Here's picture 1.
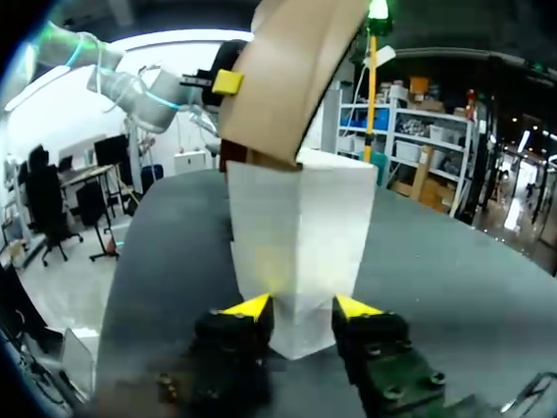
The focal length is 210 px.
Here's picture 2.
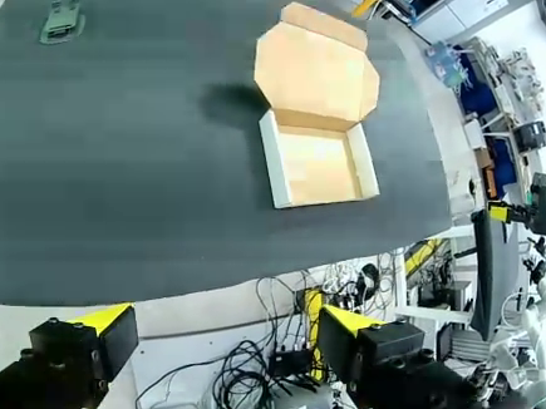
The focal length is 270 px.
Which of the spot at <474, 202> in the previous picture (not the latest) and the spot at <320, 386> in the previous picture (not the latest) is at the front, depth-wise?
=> spot at <320, 386> in the previous picture (not the latest)
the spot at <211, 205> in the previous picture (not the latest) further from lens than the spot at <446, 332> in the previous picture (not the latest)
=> Yes
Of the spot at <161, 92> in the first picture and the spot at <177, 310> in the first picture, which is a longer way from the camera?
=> spot at <161, 92> in the first picture
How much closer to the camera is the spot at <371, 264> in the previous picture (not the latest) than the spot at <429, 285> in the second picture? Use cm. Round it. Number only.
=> 148
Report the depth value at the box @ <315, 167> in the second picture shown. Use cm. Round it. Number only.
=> 44
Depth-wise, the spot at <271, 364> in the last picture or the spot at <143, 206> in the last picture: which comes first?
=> spot at <143, 206> in the last picture
